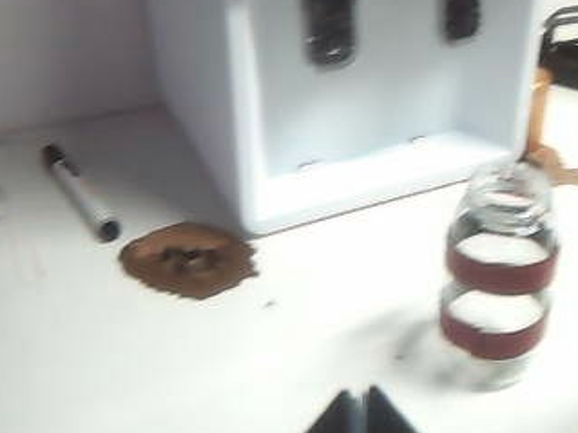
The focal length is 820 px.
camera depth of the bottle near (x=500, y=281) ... 0.451m
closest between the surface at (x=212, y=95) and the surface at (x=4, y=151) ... the surface at (x=212, y=95)
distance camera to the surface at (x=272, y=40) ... 0.603m
